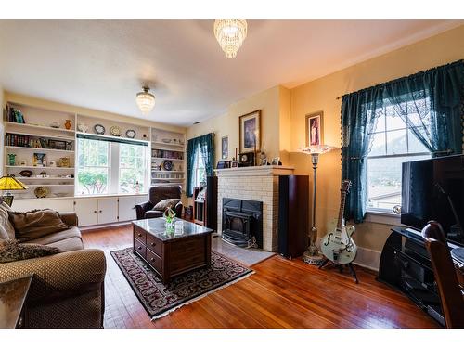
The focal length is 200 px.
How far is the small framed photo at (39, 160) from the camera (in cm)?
394.9
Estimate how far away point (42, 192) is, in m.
3.898
